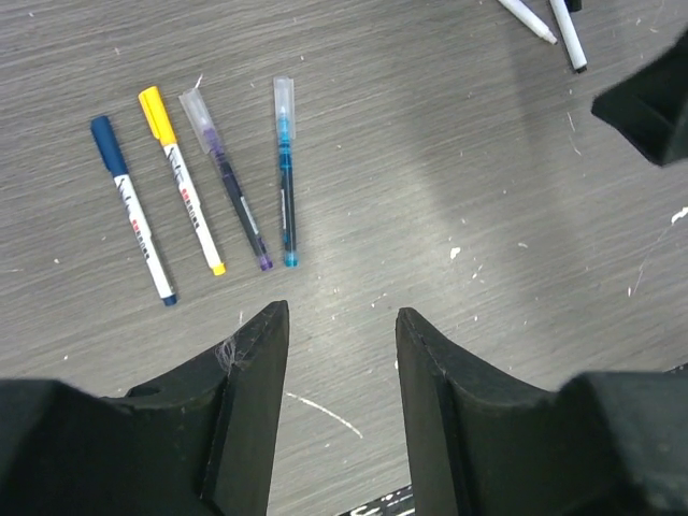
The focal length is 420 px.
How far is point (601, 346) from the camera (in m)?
0.399
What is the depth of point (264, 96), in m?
0.314
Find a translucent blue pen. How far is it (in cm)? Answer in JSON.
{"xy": [285, 118], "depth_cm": 31.1}
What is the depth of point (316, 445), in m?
0.359
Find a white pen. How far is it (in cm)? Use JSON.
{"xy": [541, 27], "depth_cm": 33.9}
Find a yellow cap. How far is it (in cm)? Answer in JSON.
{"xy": [148, 97], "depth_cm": 29.0}
